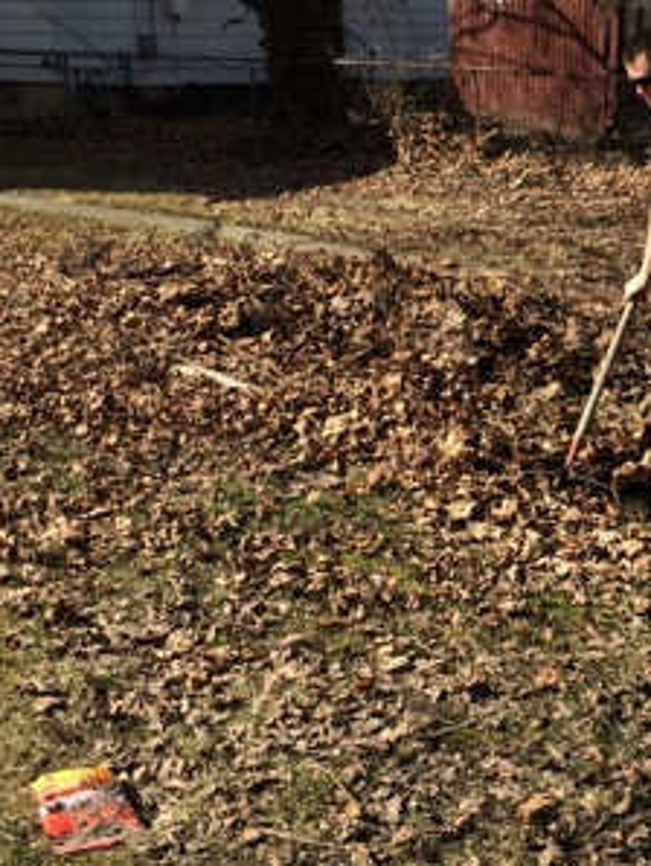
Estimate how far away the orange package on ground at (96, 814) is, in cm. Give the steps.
Opposite edges: (39, 822), (129, 798)
Real size ≈ 24.4 cm
Size in the image = √((129 − 39)² + (822 − 798)²) = 93 px
Focal length ≈ 1510 px
Depth = focal length × real size ÷ size in the image = 1510 × 24.4 ÷ 93 = 396.2 cm
